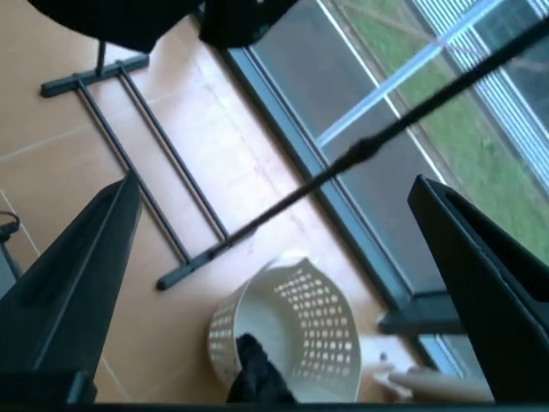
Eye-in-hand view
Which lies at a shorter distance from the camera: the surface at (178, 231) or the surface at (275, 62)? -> The surface at (178, 231).
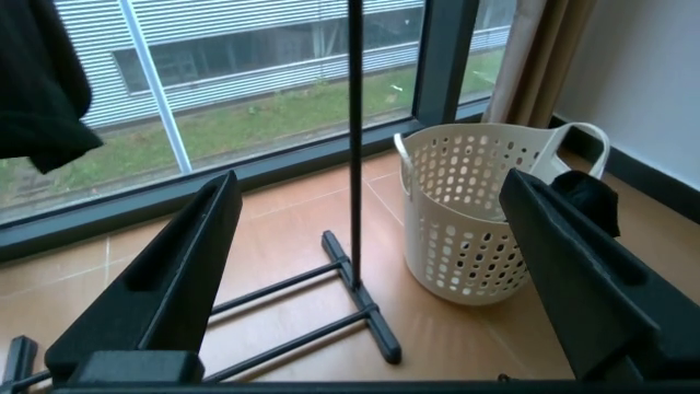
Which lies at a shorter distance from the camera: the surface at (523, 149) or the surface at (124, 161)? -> The surface at (523, 149).
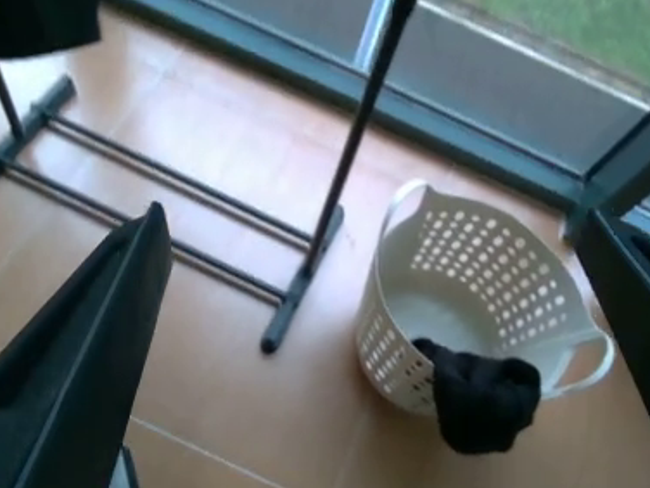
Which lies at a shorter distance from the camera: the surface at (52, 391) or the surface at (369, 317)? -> The surface at (52, 391).
